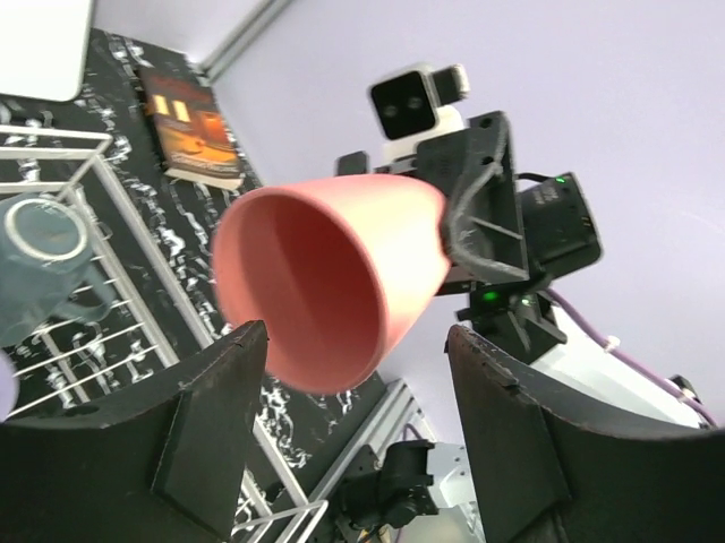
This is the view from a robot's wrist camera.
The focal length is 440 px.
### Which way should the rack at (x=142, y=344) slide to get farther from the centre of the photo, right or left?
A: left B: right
A

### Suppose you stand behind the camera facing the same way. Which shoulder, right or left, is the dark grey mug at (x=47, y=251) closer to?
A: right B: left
B

